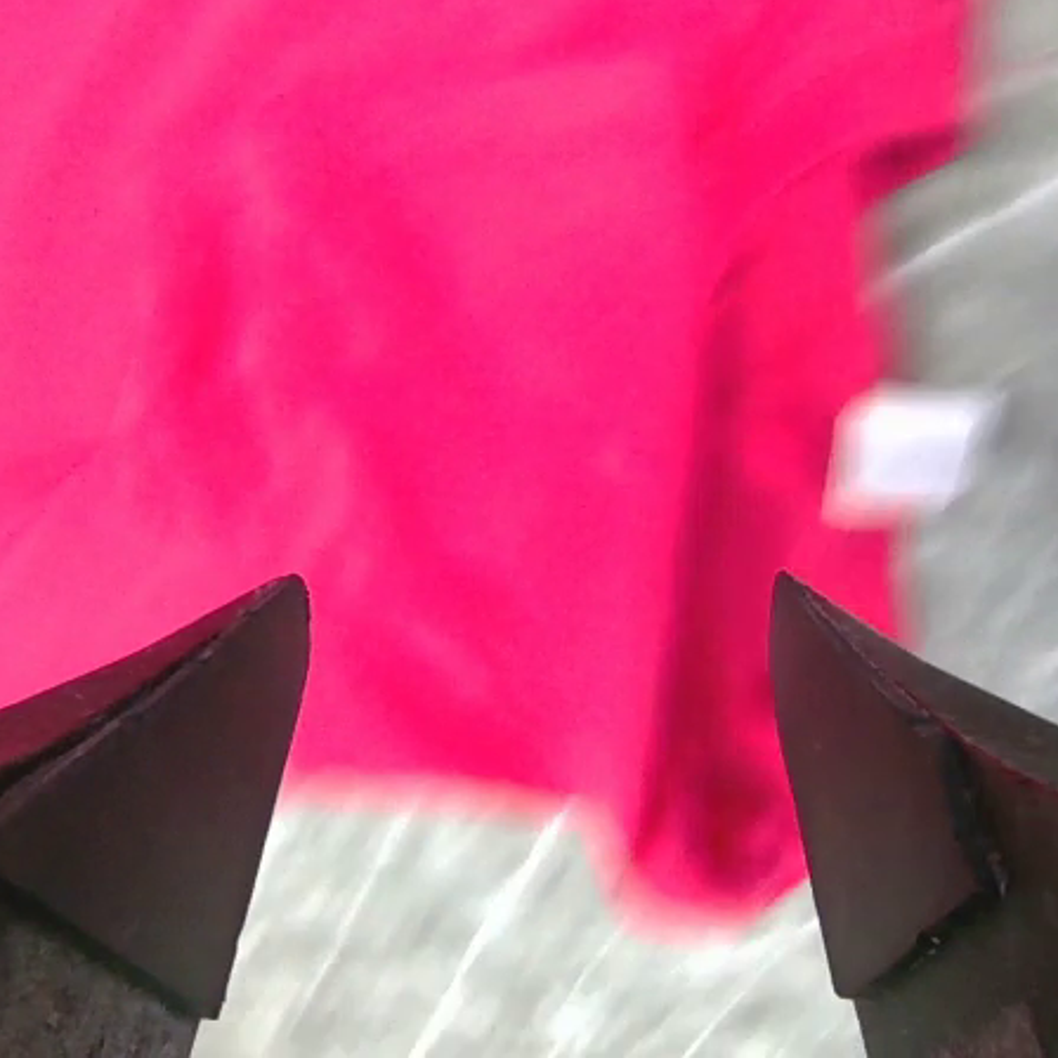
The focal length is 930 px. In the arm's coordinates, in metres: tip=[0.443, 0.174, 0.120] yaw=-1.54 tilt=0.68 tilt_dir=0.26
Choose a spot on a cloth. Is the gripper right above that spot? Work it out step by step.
Cloth: pixel (402, 265)
Going straight down, the gripper lands at: (616, 480)
Error right in the image ≈ -0.055 m
Error up in the image ≈ 0.054 m
Image right, in the arm's axes = (cos(yaw), sin(yaw)) = (cos(-1.54), sin(-1.54)) = (0.031, -1.000)
Image up, in the arm's axes = (-sin(yaw), cos(yaw)) = (1.000, 0.031)
Move = error right * image right + error up * image up = -0.055 * (0.031, -1.000) + 0.054 * (1.000, 0.031) = (0.052, 0.057) m
New position = tip + move = (0.443, 0.174) + (0.052, 0.057) = (0.495, 0.231) m
Distance to move = sqrt(0.052^2 + 0.057^2) = 0.077 m
Lined up (within 0.02 m)? 0.077 >= 0.02, so no
